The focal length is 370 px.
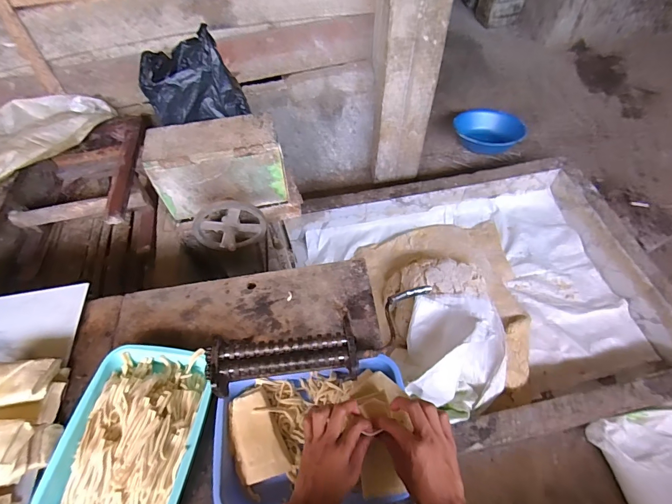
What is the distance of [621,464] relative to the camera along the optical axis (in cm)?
123.2

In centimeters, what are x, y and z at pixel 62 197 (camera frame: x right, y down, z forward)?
(-110.2, -21.9, 149.5)

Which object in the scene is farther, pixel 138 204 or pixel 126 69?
pixel 126 69

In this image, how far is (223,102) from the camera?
3.269 ft

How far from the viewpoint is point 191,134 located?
987mm

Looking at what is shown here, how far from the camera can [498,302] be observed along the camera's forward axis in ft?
5.33

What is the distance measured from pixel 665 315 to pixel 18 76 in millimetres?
2658

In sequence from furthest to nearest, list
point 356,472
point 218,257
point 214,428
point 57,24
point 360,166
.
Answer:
point 360,166 → point 57,24 → point 218,257 → point 214,428 → point 356,472

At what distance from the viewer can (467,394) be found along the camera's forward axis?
4.360 ft

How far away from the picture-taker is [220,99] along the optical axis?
99.3 cm

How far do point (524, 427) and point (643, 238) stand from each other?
1.15 m

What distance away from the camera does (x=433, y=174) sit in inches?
81.46

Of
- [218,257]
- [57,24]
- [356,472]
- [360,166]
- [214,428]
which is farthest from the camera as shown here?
[360,166]

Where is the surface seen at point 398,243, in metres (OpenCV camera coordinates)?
(0.300, -0.039, 1.788)

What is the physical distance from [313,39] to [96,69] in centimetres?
88.7

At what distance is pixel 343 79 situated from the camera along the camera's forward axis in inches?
67.56

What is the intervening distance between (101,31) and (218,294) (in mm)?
1274

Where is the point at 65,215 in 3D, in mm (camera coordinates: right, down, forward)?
(-926, -124, 1270)

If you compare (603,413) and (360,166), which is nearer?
(603,413)

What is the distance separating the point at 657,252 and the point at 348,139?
5.195ft

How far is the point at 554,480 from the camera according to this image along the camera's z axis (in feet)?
4.27

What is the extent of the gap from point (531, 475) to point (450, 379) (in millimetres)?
501

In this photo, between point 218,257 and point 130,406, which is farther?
point 218,257
